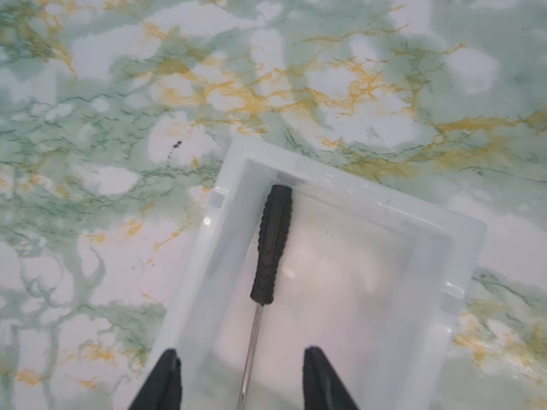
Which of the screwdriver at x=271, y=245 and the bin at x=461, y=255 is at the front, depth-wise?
the bin

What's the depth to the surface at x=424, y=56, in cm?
approximately 24.4 cm

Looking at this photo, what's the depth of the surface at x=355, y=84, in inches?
approximately 9.8 in

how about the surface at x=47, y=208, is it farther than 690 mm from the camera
no

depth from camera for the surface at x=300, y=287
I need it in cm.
approximately 24.2 cm

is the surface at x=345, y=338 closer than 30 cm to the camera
yes

